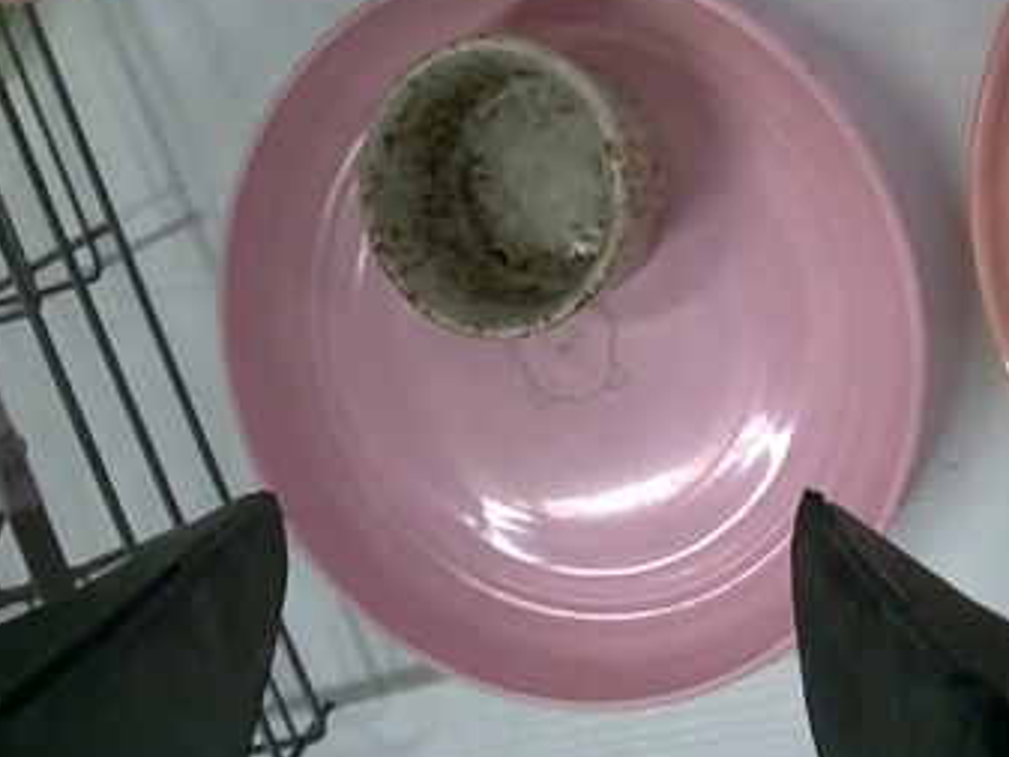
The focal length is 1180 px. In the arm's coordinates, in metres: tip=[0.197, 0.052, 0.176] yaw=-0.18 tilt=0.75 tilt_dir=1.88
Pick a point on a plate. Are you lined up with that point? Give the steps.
Plate: at (555, 507)
Going straight down, the gripper lands at: (825, 320)
Gap right in the picture ≈ -0.076 m
Gap up in the picture ≈ -0.061 m
Picture right, in the arm's axes = (cos(yaw), sin(yaw)) = (cos(-0.18), sin(-0.18)) = (0.984, -0.179)
Picture up, in the arm's axes = (-sin(yaw), cos(yaw)) = (0.179, 0.984)
Move = gap right × picture right + gap up × picture up = -0.076 × (0.984, -0.179) + (-0.061) × (0.179, 0.984) = (-0.086, -0.046) m
New position = tip + move = (0.197, 0.052) + (-0.086, -0.046) = (0.111, 0.006) m
Length of the move = √((-0.086)² + (-0.046)²) = 0.098 m
Lined up (within 0.02 m)? 0.098 ≥ 0.02, so no
